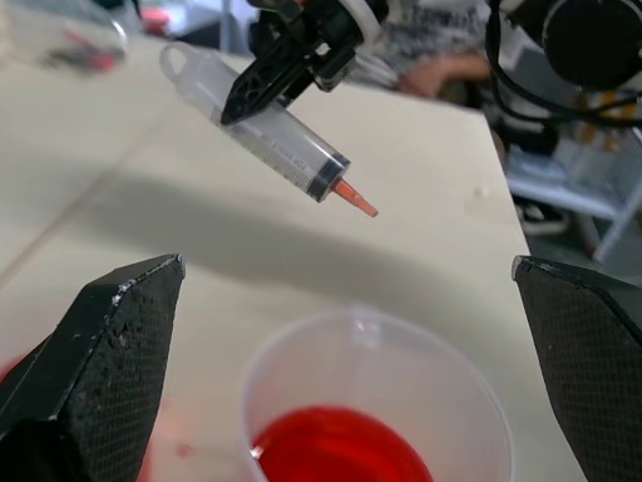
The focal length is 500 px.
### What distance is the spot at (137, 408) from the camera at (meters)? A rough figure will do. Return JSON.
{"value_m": 0.07}

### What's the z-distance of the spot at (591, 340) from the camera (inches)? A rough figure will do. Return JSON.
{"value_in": 3}

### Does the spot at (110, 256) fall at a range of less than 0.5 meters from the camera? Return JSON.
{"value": true}

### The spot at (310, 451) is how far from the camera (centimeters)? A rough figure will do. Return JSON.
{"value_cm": 22}

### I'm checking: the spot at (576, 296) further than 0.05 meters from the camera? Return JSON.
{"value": true}

